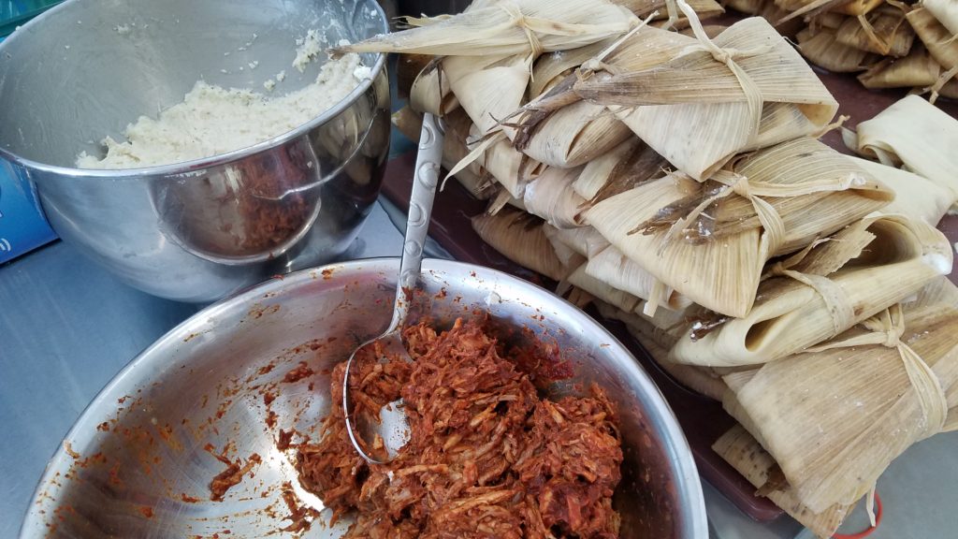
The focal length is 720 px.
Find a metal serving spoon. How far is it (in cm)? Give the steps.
Position in the image: (403, 298)
Opposite edges: (369, 461), (435, 119)
Span in pixels = √((435 - 369)² + (461 - 119)²) = 348 px
True span ≈ 19.4 cm
Depth = focal length · true span / span in pixels = 720 · 19.4 / 348 = 40.1 cm
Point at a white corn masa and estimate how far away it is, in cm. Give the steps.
Position in the image: (224, 120)
Opposite edges: (77, 164), (358, 80)
Span in pixels = √((358 - 77)² + (164 - 80)²) = 293 px
True span ≈ 18.9 cm
Depth = focal length · true span / span in pixels = 720 · 18.9 / 293 = 46.4 cm
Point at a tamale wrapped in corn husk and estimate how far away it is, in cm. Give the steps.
Position in the image: (735, 220)
Opposite edges: (615, 245), (877, 182)
Span in pixels = √((877 - 615)² + (245 - 182)²) = 269 px
True span ≈ 13.2 cm
Depth = focal length · true span / span in pixels = 720 · 13.2 / 269 = 35.3 cm
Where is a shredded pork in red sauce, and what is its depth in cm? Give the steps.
Position in the image: (470, 450)
Opposite edges: (303, 444), (619, 464)
Span in pixels = √((619 - 303)² + (464 - 444)²) = 317 px
True span ≈ 16.2 cm
Depth = focal length · true span / span in pixels = 720 · 16.2 / 317 = 36.8 cm
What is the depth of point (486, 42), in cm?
40.4
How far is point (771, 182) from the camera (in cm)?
35.5
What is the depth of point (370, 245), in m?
0.52
